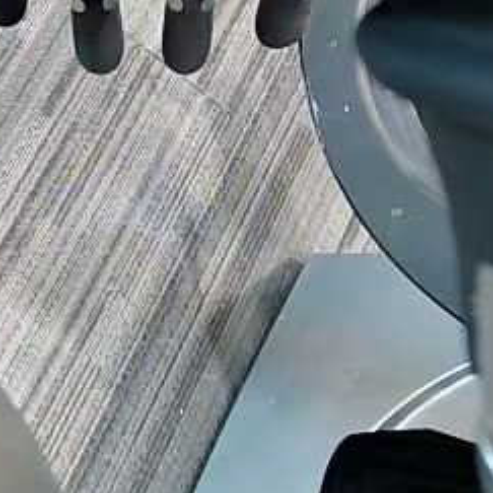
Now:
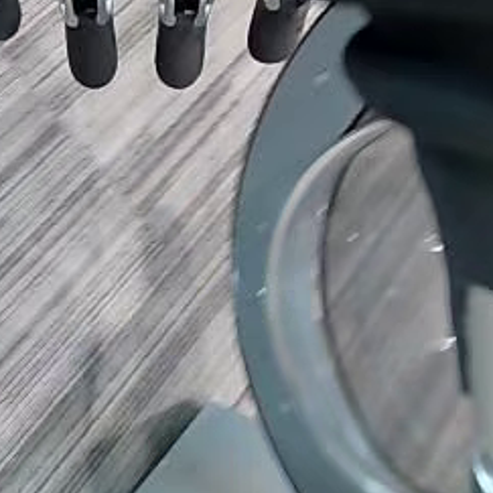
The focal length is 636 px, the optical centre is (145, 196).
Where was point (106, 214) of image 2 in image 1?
[168, 96]
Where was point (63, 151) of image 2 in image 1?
hidden
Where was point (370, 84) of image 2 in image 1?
on the gripper
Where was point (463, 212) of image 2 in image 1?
on the gripper
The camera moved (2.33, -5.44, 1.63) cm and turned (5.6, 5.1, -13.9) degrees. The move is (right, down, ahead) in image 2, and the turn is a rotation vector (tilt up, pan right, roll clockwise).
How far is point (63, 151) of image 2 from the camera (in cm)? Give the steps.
In image 1: hidden, so can't triangulate
Estimated depth ≈ 64.6 cm
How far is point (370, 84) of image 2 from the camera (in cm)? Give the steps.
In image 1: it moves with the camera, so can't triangulate
Estimated depth ≈ 7.3 cm
